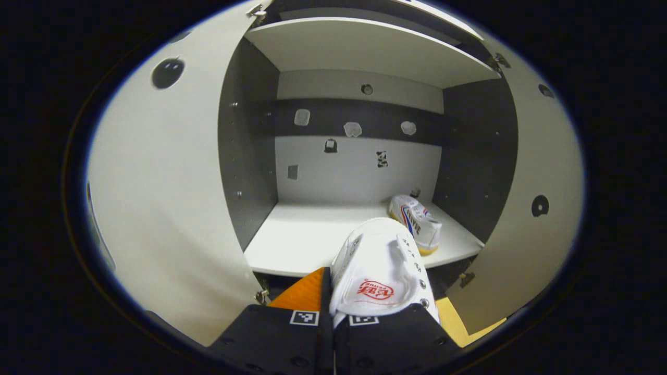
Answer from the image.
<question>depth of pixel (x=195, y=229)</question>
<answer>About 0.120 m.</answer>
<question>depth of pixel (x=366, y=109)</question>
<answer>About 0.394 m.</answer>
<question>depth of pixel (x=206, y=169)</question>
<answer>About 0.141 m.</answer>
